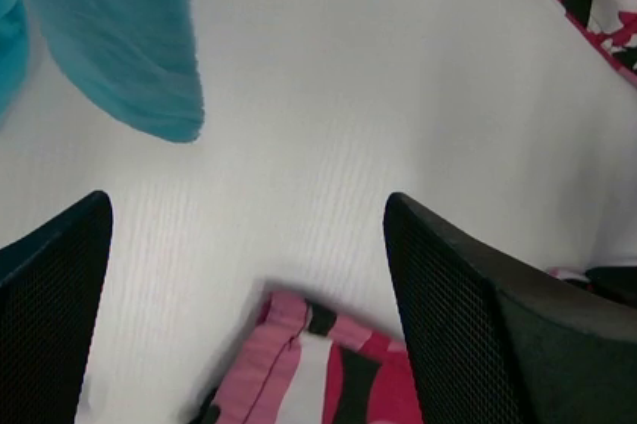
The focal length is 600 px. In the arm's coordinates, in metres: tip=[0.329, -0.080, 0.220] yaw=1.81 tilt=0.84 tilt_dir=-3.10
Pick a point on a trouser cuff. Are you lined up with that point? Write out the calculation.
Trouser cuff: at (311, 408)
Where the gripper would land, going straight down: (172, 148)
Error right in the picture ≈ 0.087 m
Error up in the picture ≈ -0.166 m
Picture right, in the arm's axes = (cos(yaw), sin(yaw)) = (cos(1.81), sin(1.81)) = (-0.237, 0.972)
Picture up, in the arm's axes = (-sin(yaw), cos(yaw)) = (-0.972, -0.237)
Move = error right × picture right + error up × picture up = 0.087 × (-0.237, 0.972) + (-0.166) × (-0.972, -0.237) = (0.141, 0.124) m
Goal = tip + move = (0.329, -0.080) + (0.141, 0.124) = (0.470, 0.044) m
Distance to move = √(0.141² + 0.124²) = 0.188 m
Lined up (within 0.02 m)? 0.188 ≥ 0.02, so no
